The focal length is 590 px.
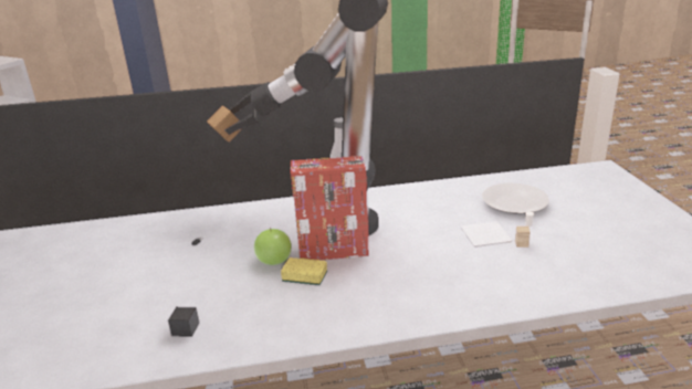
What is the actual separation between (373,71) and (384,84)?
1.713 ft

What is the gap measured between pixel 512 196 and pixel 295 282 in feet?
2.120

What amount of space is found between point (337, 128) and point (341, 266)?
14.13 inches

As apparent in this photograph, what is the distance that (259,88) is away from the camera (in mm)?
1341

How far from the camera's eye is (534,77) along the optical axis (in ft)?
5.949

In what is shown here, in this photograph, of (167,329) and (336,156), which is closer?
(167,329)

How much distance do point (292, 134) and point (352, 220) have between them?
0.581 metres

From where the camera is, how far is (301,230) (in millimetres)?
1267

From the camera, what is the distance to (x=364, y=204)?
125.2cm

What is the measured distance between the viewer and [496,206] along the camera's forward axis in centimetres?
147.7

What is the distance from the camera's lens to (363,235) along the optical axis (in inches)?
50.60

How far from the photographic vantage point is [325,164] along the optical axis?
1238 mm

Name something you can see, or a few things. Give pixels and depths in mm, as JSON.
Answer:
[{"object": "block", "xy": [184, 322], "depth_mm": 1079}, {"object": "sponge", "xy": [304, 271], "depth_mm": 1221}, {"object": "plate", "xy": [515, 198], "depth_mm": 1515}]

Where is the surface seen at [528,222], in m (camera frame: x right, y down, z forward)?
(0.439, 0.067, 1.385)

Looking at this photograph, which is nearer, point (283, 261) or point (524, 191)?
point (283, 261)

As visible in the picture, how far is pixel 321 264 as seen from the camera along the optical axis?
1.240 m

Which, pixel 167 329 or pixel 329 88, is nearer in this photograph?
pixel 167 329

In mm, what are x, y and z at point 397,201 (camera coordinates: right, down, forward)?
(136, 19, 1541)
